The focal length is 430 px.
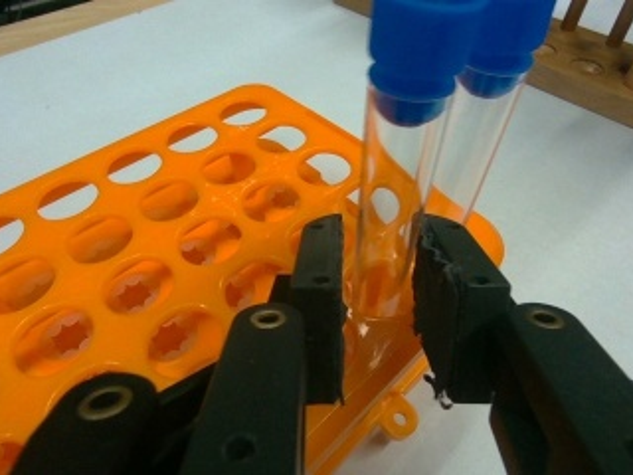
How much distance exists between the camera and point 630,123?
0.233 m

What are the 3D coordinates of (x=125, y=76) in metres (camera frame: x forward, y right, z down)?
(0.275, -0.119, -0.101)

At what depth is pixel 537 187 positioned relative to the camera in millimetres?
205

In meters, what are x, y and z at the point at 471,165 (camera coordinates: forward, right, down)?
(0.082, 0.030, -0.014)

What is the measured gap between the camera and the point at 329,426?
8.1 cm

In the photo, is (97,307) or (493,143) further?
(97,307)

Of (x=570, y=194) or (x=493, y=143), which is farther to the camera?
(x=570, y=194)

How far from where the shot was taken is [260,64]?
282 millimetres

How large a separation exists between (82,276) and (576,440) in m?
0.117

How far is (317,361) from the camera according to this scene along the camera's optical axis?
0.254 ft

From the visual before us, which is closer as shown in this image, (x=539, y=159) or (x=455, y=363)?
(x=455, y=363)

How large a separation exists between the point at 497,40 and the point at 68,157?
8.82 inches

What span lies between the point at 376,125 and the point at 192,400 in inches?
1.99

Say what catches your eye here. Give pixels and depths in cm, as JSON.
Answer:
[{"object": "orange rack", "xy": [70, 258], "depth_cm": 12.2}]

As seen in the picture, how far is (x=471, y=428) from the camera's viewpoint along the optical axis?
135 millimetres

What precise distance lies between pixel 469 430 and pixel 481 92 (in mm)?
110

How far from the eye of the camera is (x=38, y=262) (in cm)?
12.3

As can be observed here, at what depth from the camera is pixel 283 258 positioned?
113 millimetres
